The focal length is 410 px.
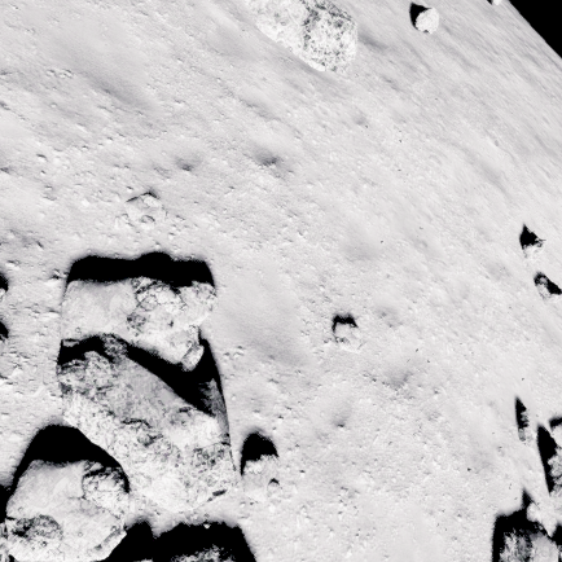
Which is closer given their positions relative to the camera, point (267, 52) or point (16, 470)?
point (16, 470)

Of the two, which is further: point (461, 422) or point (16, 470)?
point (461, 422)

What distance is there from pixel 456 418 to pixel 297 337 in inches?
133

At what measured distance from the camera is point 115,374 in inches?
155

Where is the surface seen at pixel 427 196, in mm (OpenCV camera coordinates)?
(3164, -1764, 9010)

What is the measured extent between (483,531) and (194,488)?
505 cm

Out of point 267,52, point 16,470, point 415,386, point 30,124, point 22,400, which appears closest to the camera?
point 16,470

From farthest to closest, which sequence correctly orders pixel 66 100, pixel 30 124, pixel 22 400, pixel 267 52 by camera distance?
pixel 267 52
pixel 66 100
pixel 30 124
pixel 22 400

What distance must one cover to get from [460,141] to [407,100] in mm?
1798

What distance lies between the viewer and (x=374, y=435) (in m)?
5.78

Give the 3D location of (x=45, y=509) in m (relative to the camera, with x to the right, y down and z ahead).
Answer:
(-1.97, 1.93, 3.37)

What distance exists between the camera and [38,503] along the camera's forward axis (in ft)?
11.0

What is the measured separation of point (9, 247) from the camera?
14.4ft

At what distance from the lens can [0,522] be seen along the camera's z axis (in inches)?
128

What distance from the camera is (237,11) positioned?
828 centimetres

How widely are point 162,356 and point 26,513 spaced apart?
5.80 ft

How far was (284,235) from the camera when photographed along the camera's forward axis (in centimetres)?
643

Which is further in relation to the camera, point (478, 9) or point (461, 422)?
point (478, 9)

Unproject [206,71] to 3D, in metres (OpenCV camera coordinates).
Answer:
(-1.18, -3.30, 7.10)

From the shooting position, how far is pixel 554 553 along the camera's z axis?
6.46 meters

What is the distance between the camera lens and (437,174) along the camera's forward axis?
31.3ft

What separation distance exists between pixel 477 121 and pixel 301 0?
5.97m

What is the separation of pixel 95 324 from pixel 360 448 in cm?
379
